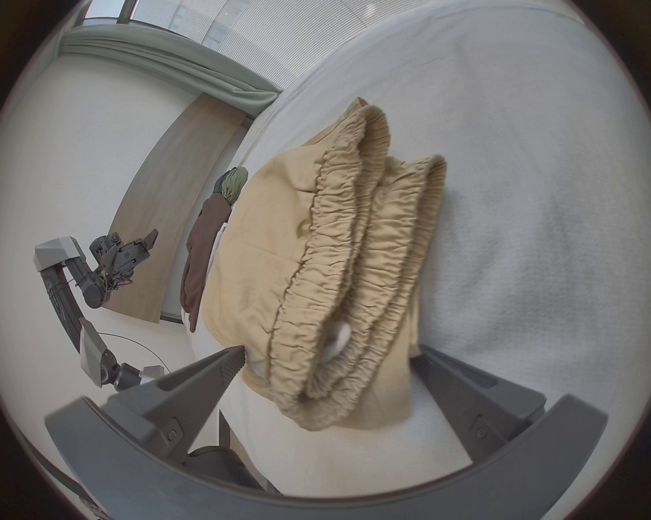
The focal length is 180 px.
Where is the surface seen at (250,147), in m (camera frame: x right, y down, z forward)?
(-0.270, -0.409, 0.542)

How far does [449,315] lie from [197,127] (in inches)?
56.17

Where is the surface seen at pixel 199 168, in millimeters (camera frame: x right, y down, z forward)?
(-742, -546, 831)

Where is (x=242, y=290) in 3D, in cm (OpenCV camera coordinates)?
(-4.7, 1.7, 9.5)

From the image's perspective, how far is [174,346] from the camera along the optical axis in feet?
2.35

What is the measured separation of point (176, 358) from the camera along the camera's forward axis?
0.69 metres

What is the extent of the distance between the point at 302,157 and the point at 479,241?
0.12 metres

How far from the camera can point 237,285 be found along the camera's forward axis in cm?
9.8

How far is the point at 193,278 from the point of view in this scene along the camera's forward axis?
426 mm

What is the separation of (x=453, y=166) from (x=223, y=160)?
1.26 meters

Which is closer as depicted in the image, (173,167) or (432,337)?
(432,337)

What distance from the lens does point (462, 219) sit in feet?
0.23

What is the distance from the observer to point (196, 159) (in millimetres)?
816

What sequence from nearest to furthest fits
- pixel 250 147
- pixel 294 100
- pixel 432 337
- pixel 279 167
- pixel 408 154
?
pixel 432 337
pixel 408 154
pixel 279 167
pixel 294 100
pixel 250 147

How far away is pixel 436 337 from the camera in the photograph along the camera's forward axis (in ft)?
0.21

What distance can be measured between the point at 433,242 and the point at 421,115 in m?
0.11

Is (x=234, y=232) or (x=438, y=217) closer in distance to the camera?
(x=438, y=217)

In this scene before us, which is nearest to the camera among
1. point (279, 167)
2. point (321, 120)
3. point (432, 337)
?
point (432, 337)

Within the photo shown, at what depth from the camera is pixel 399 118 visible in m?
0.11

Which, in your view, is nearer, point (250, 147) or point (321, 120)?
point (321, 120)

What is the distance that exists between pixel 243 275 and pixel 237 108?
5.078ft

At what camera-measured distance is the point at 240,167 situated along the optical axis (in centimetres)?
48.2

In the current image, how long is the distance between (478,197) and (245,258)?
0.444 feet
